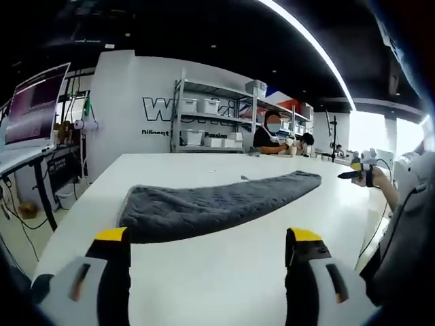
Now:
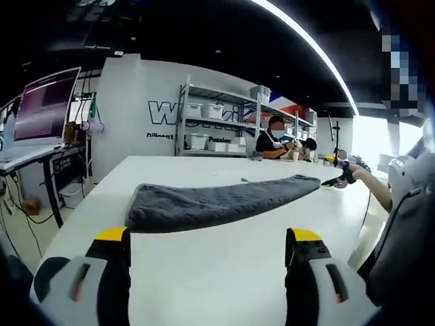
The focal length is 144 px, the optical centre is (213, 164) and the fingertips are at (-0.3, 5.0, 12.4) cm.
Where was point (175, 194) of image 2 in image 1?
[170, 196]
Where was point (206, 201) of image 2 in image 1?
[205, 203]
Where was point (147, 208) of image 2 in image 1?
[139, 214]
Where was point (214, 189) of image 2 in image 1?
[212, 189]
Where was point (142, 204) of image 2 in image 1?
[134, 210]
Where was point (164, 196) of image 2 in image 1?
[158, 199]
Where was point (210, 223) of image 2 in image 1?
[210, 229]
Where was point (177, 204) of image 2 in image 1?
[172, 208]
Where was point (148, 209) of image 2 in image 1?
[141, 216]
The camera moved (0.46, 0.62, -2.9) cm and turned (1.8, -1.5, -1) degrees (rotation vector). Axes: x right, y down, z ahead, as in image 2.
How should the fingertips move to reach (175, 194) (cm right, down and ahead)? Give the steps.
Same point in image 1: (170, 196)
Lens distortion: small
With the camera's turn undone = (170, 196) rotated by (-1.8, 1.5, 1) degrees = (173, 200)
Parallax in y = 200 - 194 = 6 px, too small to triangulate
Depth by eye: about 30.3 cm
Right of the camera: about -8.4 cm
Down from the camera: about 6.7 cm
From the fingertips = (right, down, depth) - fingertips = (-8.4, 6.7, 30.3) - (-0.3, 5.0, 12.4) = (-8.1, 1.7, 17.9) cm
Would closing now pinch that exact spot? no
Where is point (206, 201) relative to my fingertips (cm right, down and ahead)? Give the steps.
Same point in image 1: (205, 203)
Lens distortion: small
With the camera's turn undone = (205, 203) rotated by (-1.8, 1.5, 1) degrees = (208, 208)
Parallax in y = 208 - 201 = 7 px, too small to triangulate
Depth by eye: about 30.3 cm
Right of the camera: about -1.5 cm
Down from the camera: about 8.0 cm
From the fingertips = (right, down, depth) - fingertips = (-1.5, 8.0, 30.3) - (-0.3, 5.0, 12.4) = (-1.2, 3.0, 17.9) cm
Would closing now pinch that exact spot? no
